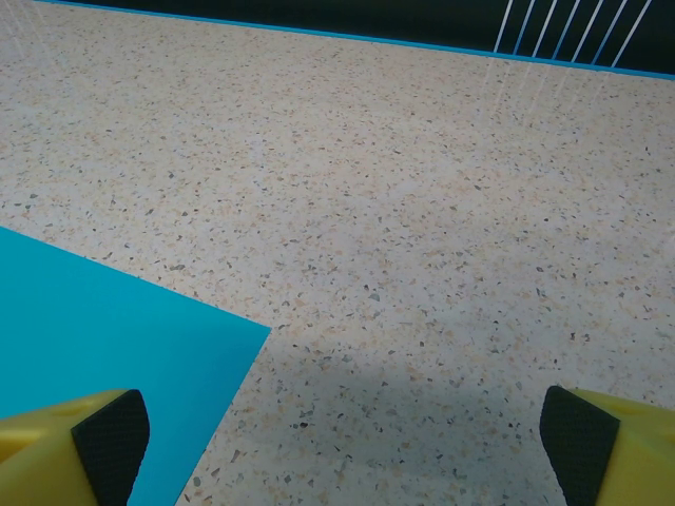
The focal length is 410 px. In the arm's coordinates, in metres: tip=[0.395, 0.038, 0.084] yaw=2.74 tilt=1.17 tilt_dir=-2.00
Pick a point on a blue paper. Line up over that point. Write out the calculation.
Blue paper: pixel (88, 329)
Where the gripper would land: (335, 485)
Offset right in the image ≈ -0.114 m
Offset up in the image ≈ 0.064 m
Image right, in the arm's axes = (cos(yaw), sin(yaw)) = (cos(2.74), sin(2.74)) = (-0.920, 0.391)
Image up, in the arm's axes = (-sin(yaw), cos(yaw)) = (-0.391, -0.920)
Move = offset right × image right + offset up × image up = -0.114 × (-0.920, 0.391) + 0.064 × (-0.391, -0.920) = (0.080, -0.103) m
New position = tip + move = (0.395, 0.038) + (0.080, -0.103) = (0.475, -0.065) m
Length of the move = √(0.080² + (-0.103)²) = 0.130 m
Lined up already (within 0.02 m)? 0.130 ≥ 0.02, so no
